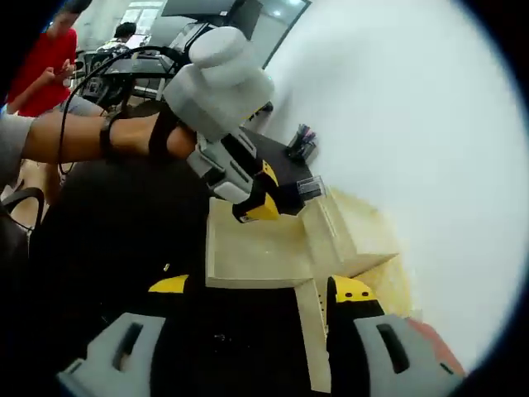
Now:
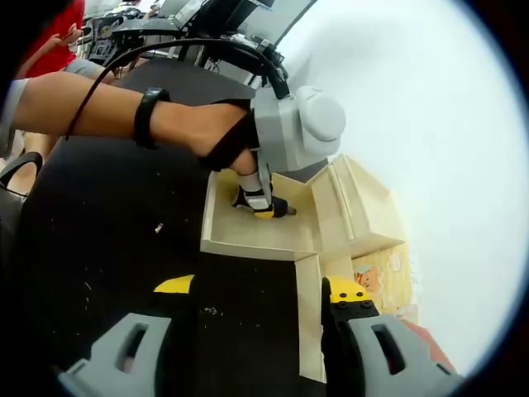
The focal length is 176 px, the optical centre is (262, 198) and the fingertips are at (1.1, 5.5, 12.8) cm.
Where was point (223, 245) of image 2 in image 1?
[227, 280]
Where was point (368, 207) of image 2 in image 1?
[355, 227]
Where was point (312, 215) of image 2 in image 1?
[305, 243]
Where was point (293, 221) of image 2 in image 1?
[287, 251]
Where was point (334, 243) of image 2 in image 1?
[328, 266]
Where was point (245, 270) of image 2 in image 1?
[248, 299]
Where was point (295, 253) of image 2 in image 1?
[293, 280]
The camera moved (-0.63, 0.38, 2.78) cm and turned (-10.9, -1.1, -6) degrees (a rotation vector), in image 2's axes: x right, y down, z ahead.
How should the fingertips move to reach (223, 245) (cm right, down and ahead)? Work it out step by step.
In image 1: (227, 280)
Lens distortion: small
Corrected for the turn = (227, 280) rotated by (10.9, 1.1, 6) degrees = (226, 238)
Disparity in y = 238 − 245 = -7 px, too small to triangulate
Depth ≈ 18.4 cm
Right of the camera ≈ -4.2 cm
Down from the camera ≈ 5.1 cm
From the fingertips = (right, down, depth) − fingertips = (-4.2, 5.1, 18.4) − (1.1, 5.5, 12.8) = (-5.3, -0.4, 5.6) cm
If I closed now, would that point be between the fingertips? no
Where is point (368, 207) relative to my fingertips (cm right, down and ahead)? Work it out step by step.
In image 1: (355, 227)
Lens distortion: too large to triangulate
Depth ≈ 20.7 cm
Right of the camera ≈ 14.4 cm
Down from the camera ≈ 1.2 cm
From the fingertips = (right, down, depth) − fingertips = (14.4, 1.2, 20.7) − (1.1, 5.5, 12.8) = (13.3, -4.3, 7.9) cm
If I closed now, would that point be between the fingertips? no
